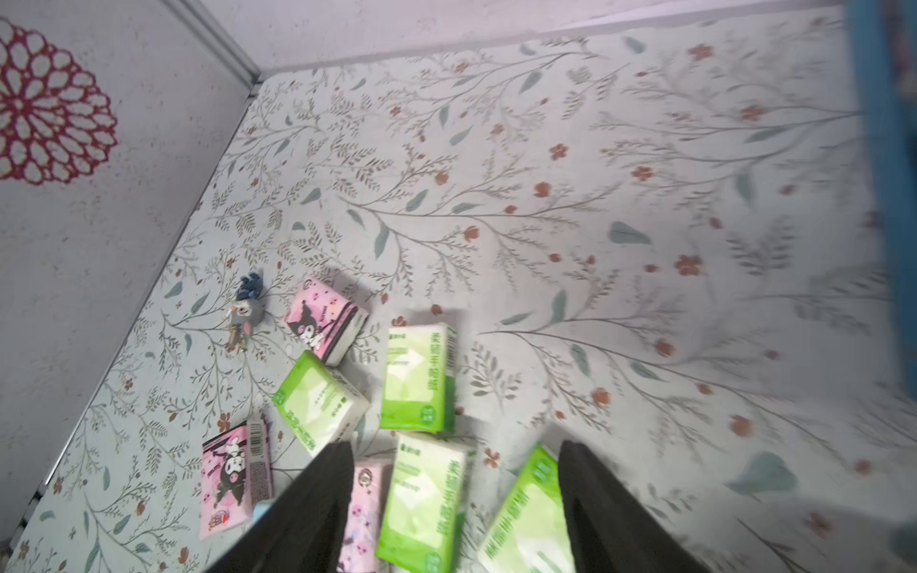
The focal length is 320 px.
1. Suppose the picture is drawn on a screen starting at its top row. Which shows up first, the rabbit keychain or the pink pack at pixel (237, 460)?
the rabbit keychain
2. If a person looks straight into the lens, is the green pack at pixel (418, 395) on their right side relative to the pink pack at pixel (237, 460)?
no
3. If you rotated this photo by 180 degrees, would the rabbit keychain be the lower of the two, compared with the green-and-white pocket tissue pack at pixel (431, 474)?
yes
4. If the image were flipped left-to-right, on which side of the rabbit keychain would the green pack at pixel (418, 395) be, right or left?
left
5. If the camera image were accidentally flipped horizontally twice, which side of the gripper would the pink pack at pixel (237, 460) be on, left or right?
left
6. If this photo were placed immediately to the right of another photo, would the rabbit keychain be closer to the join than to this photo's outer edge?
yes
